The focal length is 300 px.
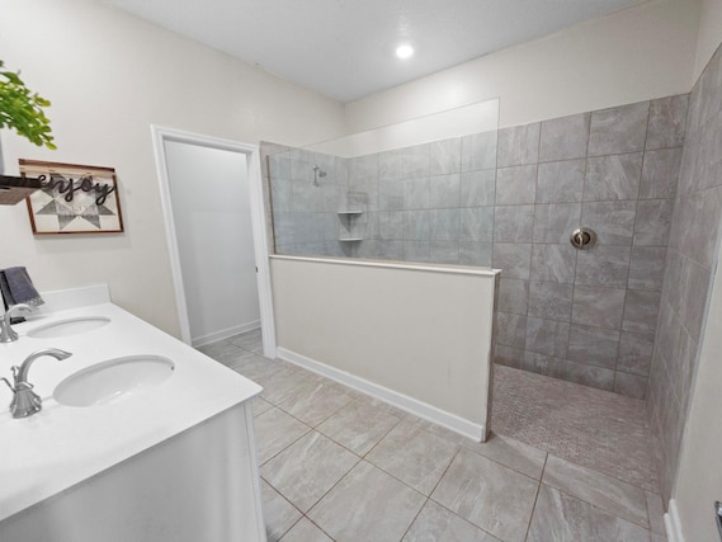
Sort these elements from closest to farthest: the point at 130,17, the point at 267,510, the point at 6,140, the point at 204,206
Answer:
the point at 267,510
the point at 6,140
the point at 130,17
the point at 204,206

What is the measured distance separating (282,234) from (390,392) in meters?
1.75

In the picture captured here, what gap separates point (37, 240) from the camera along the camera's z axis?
1803mm

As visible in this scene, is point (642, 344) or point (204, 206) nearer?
point (642, 344)

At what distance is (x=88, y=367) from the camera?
3.79 feet

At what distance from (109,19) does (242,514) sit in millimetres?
2775

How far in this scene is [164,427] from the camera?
811 millimetres

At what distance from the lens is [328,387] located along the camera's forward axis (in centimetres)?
245

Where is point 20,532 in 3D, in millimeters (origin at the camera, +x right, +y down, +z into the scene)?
(-650, 503, 607)

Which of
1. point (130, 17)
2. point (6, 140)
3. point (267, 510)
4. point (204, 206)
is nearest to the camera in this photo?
point (267, 510)

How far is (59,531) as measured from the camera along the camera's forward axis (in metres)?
0.65

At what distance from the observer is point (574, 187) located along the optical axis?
2.14m

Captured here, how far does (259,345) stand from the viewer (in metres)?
3.40

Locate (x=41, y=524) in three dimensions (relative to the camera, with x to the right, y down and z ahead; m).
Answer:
(-0.63, 0.51, 0.63)

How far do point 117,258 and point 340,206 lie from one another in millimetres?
1718

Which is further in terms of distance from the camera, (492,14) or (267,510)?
(492,14)

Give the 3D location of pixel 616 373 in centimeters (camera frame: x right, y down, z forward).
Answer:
(192, 77, 213)

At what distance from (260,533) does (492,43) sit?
3.23 m

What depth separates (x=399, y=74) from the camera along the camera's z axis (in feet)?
9.04

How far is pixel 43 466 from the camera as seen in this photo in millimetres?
698

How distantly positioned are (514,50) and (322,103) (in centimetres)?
188

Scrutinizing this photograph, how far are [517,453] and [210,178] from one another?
3790mm

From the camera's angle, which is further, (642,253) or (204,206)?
(204,206)
